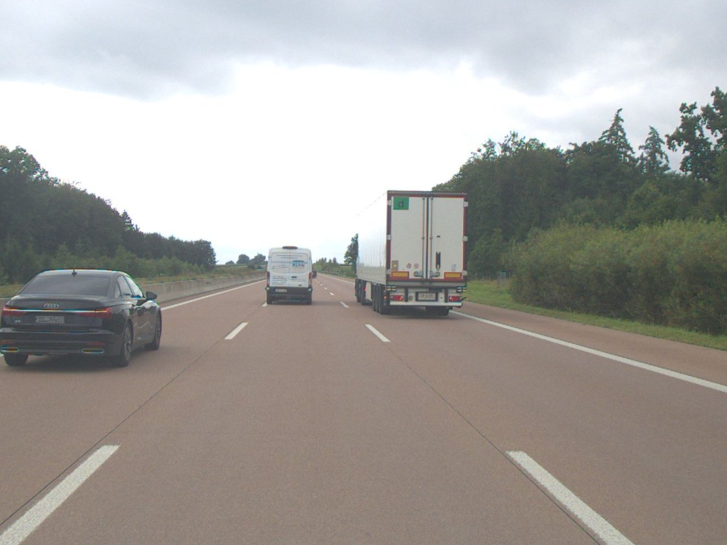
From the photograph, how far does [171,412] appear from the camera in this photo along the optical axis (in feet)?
31.4

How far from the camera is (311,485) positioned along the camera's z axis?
21.1 ft

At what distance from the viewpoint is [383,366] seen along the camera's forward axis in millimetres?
14384

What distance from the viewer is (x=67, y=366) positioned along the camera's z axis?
10.6 meters

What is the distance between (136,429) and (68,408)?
1.56 meters

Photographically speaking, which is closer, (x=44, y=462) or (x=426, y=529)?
(x=426, y=529)

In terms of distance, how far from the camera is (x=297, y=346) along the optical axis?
59.1 feet

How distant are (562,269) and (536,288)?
4323 millimetres

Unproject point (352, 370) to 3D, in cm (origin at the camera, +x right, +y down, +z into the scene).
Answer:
(-17, 143, 1378)

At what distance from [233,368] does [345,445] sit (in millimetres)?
6130

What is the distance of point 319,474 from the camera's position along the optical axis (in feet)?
22.3

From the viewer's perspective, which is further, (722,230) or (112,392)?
(722,230)

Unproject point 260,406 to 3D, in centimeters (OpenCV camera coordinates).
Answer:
(-116, 143, 1006)

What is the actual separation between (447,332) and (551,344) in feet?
12.5

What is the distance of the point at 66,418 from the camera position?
910 centimetres

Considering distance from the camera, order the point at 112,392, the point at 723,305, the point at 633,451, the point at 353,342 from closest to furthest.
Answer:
the point at 633,451 → the point at 112,392 → the point at 353,342 → the point at 723,305

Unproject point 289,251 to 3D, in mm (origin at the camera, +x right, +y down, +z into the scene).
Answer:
(-3045, -845, 37012)

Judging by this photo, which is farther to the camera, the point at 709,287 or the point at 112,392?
the point at 709,287

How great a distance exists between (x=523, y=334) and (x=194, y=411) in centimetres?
1393

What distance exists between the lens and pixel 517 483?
21.8 feet

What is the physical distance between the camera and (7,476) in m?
6.57

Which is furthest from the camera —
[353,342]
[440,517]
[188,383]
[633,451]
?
[353,342]

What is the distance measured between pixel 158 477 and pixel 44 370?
15.1 feet
